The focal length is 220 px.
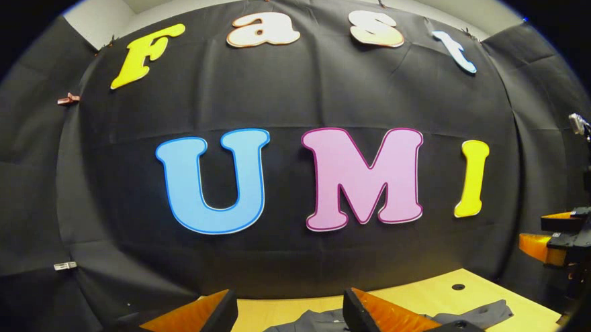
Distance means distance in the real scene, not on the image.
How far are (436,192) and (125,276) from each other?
1118mm

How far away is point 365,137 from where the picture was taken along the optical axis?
56.4 cm

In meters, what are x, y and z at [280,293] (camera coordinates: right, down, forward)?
(-0.049, 0.481, 0.600)

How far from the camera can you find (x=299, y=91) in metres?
0.57

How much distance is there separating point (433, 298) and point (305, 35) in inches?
41.96

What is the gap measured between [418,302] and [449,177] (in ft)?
1.56

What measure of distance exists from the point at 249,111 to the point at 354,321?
1.875ft

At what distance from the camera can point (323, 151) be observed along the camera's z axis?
0.56 meters

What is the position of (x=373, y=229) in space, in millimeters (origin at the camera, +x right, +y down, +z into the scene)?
(228, 204, 570)

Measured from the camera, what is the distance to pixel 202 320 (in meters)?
0.08

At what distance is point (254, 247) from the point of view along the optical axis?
565 mm

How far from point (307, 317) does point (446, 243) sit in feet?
1.80

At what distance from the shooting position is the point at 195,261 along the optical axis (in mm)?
572

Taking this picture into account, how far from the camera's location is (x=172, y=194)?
0.54m

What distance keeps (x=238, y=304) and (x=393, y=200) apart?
64.4cm

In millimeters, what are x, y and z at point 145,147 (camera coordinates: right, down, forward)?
(-453, -85, 541)

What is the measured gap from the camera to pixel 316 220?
0.56 metres

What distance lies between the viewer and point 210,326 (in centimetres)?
7.2
